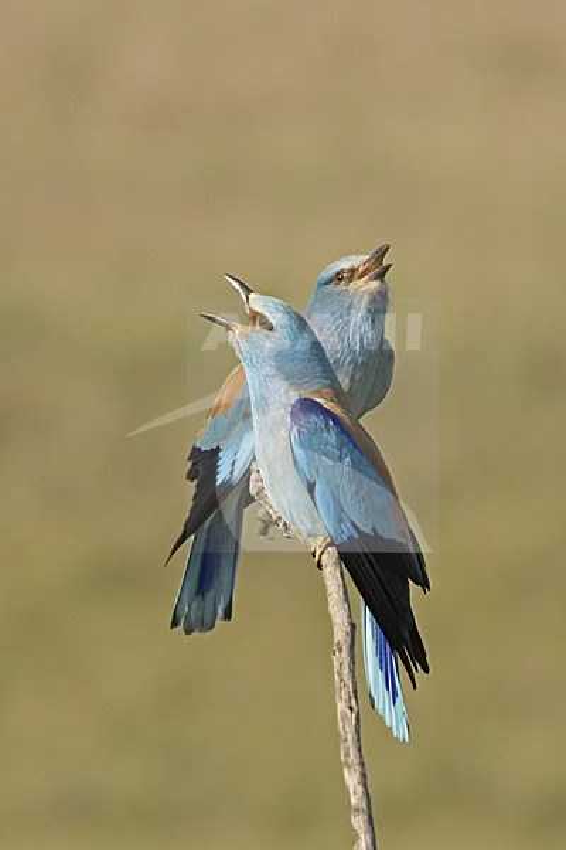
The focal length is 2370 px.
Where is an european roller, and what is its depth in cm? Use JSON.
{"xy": [231, 448], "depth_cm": 165.4}
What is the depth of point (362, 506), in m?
1.554
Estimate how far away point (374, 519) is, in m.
1.541
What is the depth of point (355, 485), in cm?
156.4
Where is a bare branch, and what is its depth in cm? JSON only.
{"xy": [340, 672], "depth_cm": 140.5}
